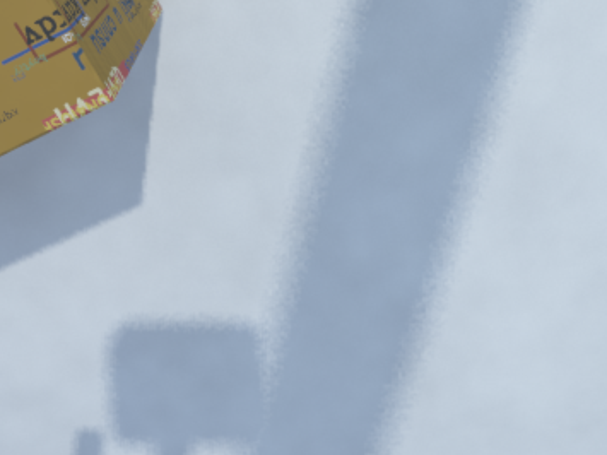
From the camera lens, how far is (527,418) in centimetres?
34.3

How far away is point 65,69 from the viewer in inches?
6.44

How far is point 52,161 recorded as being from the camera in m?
0.275

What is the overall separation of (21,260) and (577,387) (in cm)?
23.9

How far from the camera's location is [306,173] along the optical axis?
0.282 m

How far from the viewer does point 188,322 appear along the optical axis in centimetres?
31.1

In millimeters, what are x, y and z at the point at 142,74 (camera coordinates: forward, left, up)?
(262, 55, 53)

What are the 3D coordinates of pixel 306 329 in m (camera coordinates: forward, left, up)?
(0.315, -0.001, -0.042)

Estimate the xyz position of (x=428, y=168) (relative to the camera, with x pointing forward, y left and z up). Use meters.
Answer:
(0.284, -0.046, 0.022)

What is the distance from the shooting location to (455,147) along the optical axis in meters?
0.280

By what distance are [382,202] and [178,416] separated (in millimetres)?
132

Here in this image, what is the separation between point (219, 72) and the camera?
26.3cm

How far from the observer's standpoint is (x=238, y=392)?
1.079 feet

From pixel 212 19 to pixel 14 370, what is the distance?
0.559 ft

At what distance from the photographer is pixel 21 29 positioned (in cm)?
15.9
